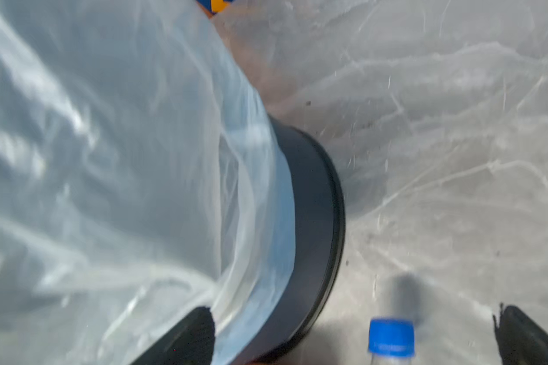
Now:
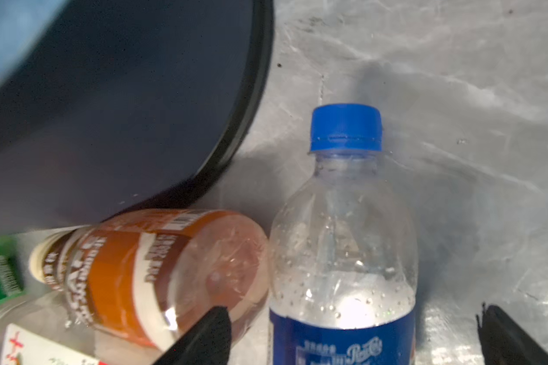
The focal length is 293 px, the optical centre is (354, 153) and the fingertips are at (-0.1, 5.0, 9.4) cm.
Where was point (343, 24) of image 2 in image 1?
[390, 242]
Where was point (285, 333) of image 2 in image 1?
out of view
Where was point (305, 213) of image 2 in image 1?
out of view
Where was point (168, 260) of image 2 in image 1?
out of view
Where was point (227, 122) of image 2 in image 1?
[312, 304]
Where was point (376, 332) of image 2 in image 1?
out of view
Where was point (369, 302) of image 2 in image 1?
out of view
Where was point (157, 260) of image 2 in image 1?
out of view
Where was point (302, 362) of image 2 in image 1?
out of view
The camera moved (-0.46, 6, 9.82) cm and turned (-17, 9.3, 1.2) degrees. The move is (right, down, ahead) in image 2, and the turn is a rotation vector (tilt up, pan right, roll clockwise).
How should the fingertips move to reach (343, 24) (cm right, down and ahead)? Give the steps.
In image 1: (390, 242)
Lens distortion: small, but non-square pixels can throw off triangulation
Estimated depth ≈ 16.0 cm
Right of the camera ≈ -0.6 cm
Down from the camera ≈ -6.6 cm
From the fingertips = (right, down, depth) - fingertips = (-0.6, -6.6, 16.0) - (-0.1, 5.0, 9.4) = (-0.5, -11.6, 6.6) cm
If I closed now, would that point be between the fingertips? no
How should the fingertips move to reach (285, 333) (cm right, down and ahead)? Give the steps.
In image 1: out of view, so can't triangulate
Estimated depth ≈ 9.7 cm
Right of the camera ≈ -2.3 cm
Down from the camera ≈ 5.6 cm
From the fingertips = (right, down, depth) - fingertips = (-2.3, 5.6, 9.7) - (-0.1, 5.0, 9.4) = (-2.2, 0.6, 0.3) cm
If I closed now, would that point be between the fingertips? maybe
